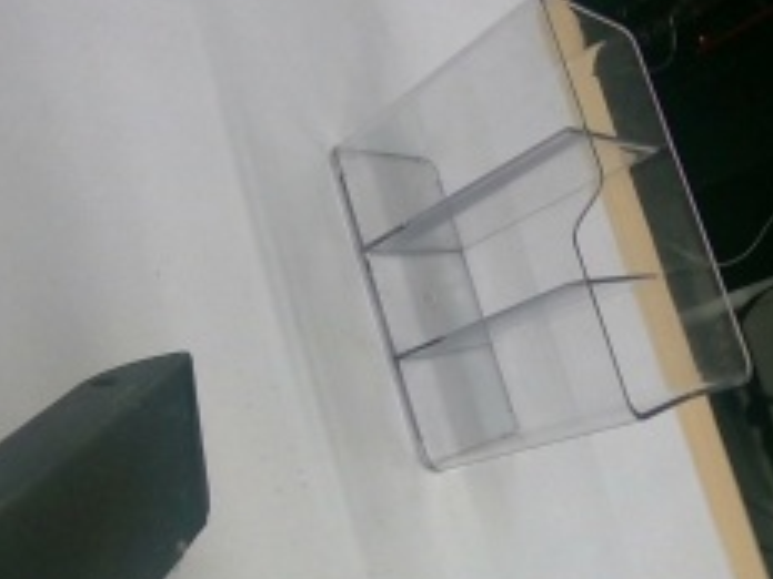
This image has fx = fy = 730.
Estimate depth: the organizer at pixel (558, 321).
approx. 21.4cm

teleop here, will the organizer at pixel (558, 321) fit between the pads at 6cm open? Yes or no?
no

